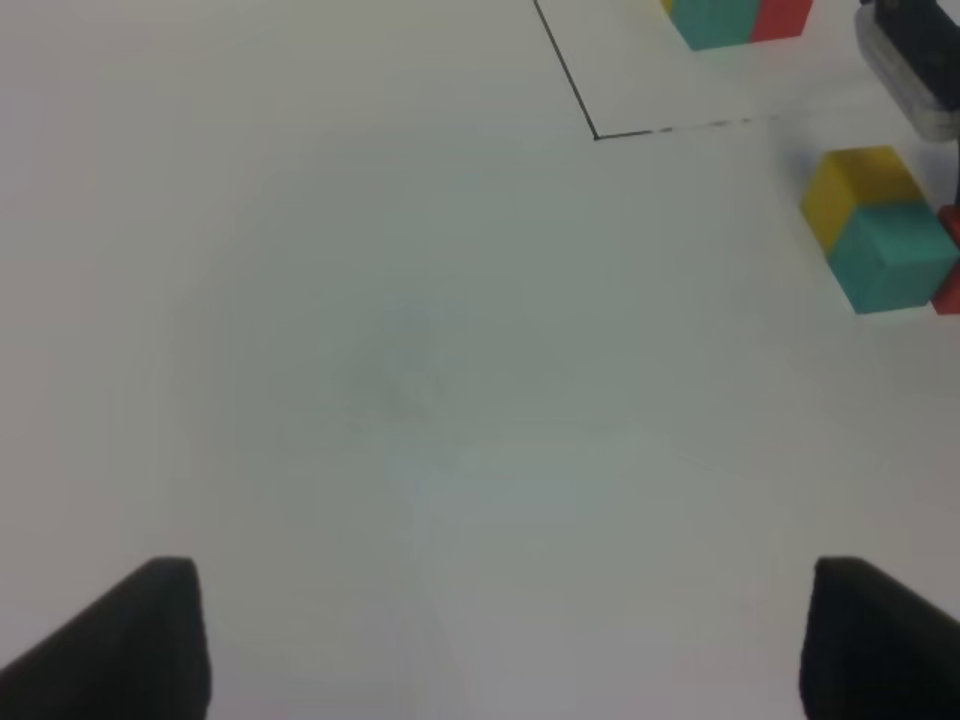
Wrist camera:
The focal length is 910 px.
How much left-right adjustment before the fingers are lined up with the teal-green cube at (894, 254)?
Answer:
right 19.3 cm
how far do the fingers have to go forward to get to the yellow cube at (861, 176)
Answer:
36.6 cm
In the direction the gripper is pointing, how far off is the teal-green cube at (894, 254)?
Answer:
32.2 cm
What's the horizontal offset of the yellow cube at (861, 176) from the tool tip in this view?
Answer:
right 18.9 cm
